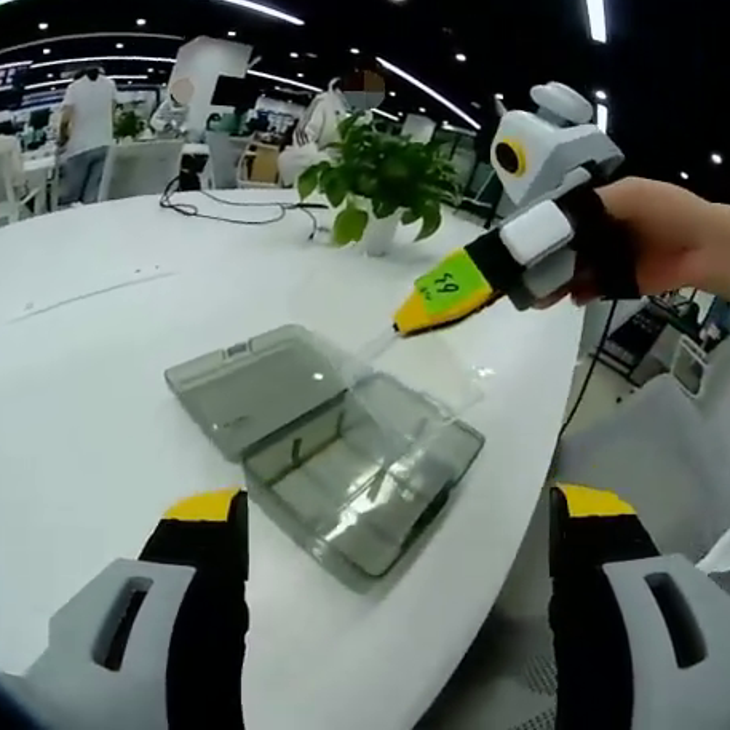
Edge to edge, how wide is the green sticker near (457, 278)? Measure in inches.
Something like 1.1 inches.
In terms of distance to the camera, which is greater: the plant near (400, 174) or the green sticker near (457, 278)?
I think the plant.
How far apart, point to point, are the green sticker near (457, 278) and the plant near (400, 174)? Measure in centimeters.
About 53.3 centimeters.
